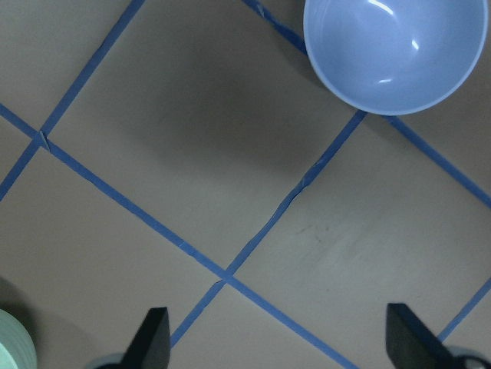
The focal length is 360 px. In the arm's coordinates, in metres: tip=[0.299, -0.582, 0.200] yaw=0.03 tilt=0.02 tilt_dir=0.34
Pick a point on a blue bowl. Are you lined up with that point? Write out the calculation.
Blue bowl: pixel (391, 57)
Spot straight below the gripper: (256, 222)
Gap right in the image ≈ 0.128 m
Gap up in the image ≈ 0.154 m
Image right, in the arm's axes = (cos(yaw), sin(yaw)) = (cos(0.03), sin(0.03)) = (1.000, 0.030)
Image up, in the arm's axes = (-sin(yaw), cos(yaw)) = (-0.030, 1.000)
Move = gap right · image right + gap up · image up = 0.128 · (1.000, 0.030) + 0.154 · (-0.030, 1.000) = (0.123, 0.158) m
Target = tip + move = (0.299, -0.582) + (0.123, 0.158) = (0.422, -0.424) m
Length of the move = √(0.123² + 0.158²) = 0.200 m
Lined up (within 0.02 m)? 0.200 ≥ 0.02, so no
